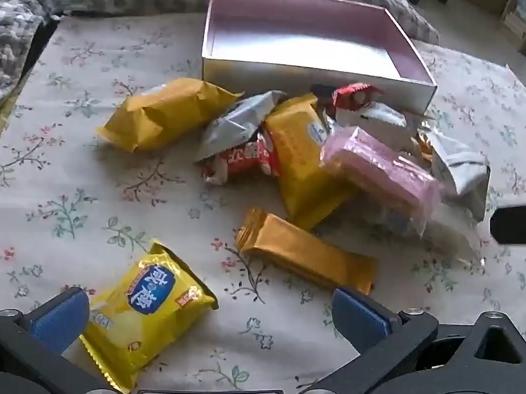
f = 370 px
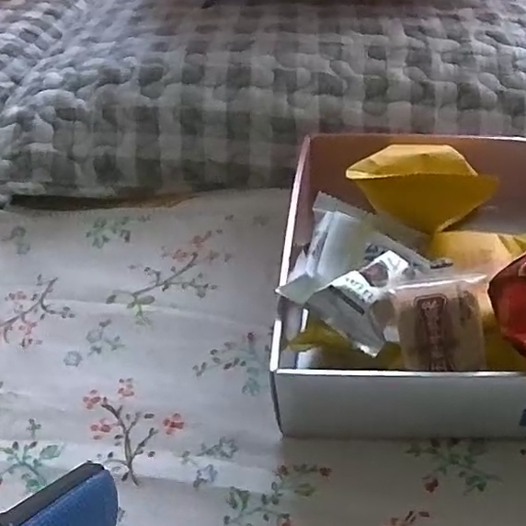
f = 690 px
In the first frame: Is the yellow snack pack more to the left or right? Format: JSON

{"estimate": "left"}

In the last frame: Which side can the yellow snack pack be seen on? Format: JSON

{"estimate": "right"}

